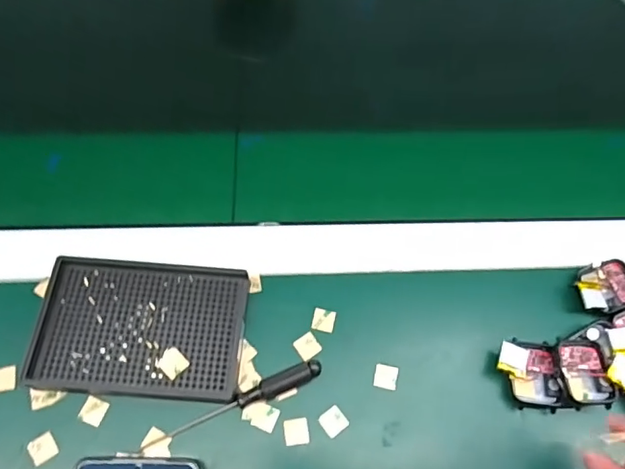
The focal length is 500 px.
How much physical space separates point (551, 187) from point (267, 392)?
42.1cm

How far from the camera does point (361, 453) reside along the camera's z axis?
12.92 inches

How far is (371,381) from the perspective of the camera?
0.35 metres

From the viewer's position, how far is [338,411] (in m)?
0.34

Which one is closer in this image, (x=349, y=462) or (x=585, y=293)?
(x=349, y=462)

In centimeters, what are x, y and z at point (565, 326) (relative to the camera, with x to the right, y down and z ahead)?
(18.6, 6.8, 36.5)

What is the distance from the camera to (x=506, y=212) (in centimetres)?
60.4

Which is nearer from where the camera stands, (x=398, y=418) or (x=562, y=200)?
(x=398, y=418)

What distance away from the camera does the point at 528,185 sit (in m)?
0.59

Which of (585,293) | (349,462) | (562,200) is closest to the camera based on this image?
(349,462)

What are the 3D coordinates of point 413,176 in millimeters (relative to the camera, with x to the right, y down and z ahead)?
(129, -74, 636)

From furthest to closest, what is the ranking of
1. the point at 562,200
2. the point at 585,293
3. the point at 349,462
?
the point at 562,200, the point at 585,293, the point at 349,462

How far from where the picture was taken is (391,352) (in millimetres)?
358

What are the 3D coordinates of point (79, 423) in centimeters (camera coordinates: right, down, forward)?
(-15.4, 12.5, 32.8)

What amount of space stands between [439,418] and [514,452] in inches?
2.09

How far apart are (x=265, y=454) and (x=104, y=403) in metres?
0.11

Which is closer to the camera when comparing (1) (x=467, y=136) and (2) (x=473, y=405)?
(2) (x=473, y=405)

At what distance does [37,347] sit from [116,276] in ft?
0.22

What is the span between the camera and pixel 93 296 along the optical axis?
350mm

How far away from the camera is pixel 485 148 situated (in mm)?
607

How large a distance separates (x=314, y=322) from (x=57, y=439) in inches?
7.33

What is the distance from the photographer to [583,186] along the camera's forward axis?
55.0 centimetres
